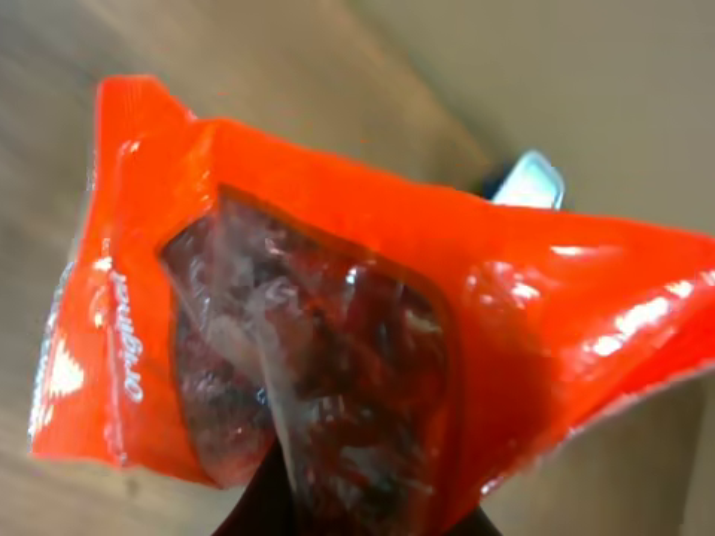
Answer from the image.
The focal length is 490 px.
Q: Find the depth of the point at (452, 166). A rough figure will do.
A: 609 mm
Q: What's the distance to the point at (714, 466) from the camera position? A rough figure will do.
A: 915 mm
Q: Report the depth value at the point at (57, 250). A rough figure will do.
A: 377 mm
Q: Tell me by how much the point at (383, 154) is farther from the camera than the point at (161, 54). A rough figure will do.
A: 127 mm
